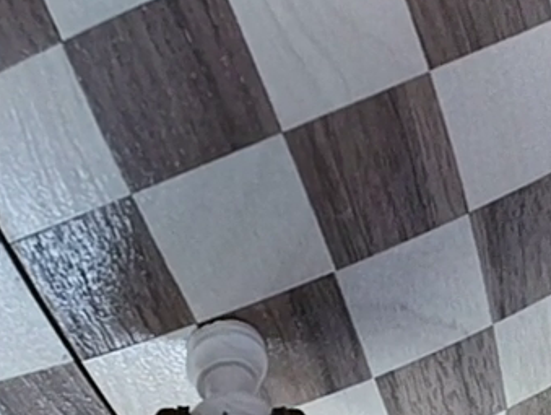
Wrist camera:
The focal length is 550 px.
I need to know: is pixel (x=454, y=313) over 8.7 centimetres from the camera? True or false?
True.
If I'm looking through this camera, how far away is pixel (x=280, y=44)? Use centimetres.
9.2 centimetres.
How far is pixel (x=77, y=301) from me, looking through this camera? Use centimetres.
10.7 centimetres.
